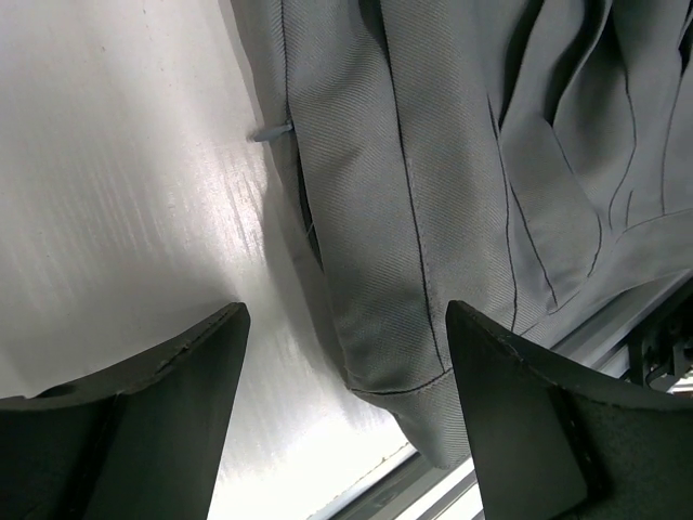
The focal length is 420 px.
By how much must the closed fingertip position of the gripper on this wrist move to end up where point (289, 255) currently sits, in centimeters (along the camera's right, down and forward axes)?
(-2.0, -2.1, 1.3)

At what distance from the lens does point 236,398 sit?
159 millimetres

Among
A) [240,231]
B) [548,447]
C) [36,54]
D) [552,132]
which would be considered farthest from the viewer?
[552,132]

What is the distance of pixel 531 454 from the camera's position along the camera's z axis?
0.270ft

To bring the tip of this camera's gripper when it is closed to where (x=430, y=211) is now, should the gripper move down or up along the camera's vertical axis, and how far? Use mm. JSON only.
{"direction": "up", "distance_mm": 36}

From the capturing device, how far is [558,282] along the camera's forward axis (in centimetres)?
21.2

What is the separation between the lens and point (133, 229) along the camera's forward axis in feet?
0.437

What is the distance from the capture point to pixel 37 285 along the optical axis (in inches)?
4.80

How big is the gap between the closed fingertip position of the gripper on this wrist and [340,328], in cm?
0.8

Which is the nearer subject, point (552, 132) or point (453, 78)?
point (453, 78)

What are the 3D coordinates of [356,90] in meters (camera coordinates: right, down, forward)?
(0.004, -0.057, 0.139)

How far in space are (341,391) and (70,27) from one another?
0.159m

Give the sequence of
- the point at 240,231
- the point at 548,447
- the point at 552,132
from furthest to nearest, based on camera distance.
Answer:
the point at 552,132 > the point at 240,231 > the point at 548,447

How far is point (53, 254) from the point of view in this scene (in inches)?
4.84

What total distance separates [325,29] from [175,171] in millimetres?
67

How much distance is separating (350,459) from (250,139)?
0.478 feet

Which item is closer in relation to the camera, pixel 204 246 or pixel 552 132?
pixel 204 246

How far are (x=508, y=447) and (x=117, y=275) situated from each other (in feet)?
0.398

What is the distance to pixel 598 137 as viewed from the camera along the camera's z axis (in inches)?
8.86

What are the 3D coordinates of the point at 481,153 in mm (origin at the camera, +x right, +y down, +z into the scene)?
(47, -38, 145)

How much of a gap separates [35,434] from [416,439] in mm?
143

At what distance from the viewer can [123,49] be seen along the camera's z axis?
12.6 cm

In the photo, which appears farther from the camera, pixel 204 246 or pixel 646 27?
pixel 646 27

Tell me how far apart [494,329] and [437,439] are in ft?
0.227

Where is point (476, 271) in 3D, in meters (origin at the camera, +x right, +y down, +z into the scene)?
(0.048, 0.003, 0.154)

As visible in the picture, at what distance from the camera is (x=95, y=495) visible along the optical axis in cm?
6.5

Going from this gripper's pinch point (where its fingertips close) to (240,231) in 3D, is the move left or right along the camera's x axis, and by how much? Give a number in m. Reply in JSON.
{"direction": "left", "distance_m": 0.036}
